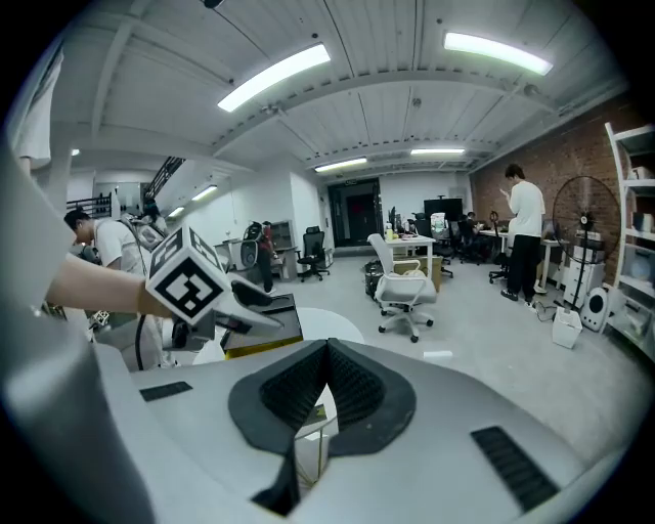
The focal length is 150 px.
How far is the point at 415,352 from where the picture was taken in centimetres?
100.1

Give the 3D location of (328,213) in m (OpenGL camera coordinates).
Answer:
(-0.052, 1.591, -4.794)

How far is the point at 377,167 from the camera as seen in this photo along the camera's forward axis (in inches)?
157.33

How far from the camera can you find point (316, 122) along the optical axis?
6.703 ft

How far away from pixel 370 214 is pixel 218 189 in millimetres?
4577

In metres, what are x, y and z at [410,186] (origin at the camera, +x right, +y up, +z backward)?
(2.462, 2.322, -4.105)

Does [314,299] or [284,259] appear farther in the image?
[284,259]

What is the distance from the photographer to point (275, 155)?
9.529ft

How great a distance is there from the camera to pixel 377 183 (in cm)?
435.5

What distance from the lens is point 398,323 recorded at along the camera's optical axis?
1380mm

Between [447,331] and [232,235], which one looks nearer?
[447,331]

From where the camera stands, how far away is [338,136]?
2528 mm

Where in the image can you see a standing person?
(524, 230)

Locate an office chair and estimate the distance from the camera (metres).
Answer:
(404, 292), 1.081 metres

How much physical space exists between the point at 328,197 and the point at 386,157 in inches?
84.08

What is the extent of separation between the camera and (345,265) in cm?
382.7

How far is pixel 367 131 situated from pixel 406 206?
259.6 centimetres

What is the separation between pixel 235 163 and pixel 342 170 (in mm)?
2827

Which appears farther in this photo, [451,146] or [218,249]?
[218,249]
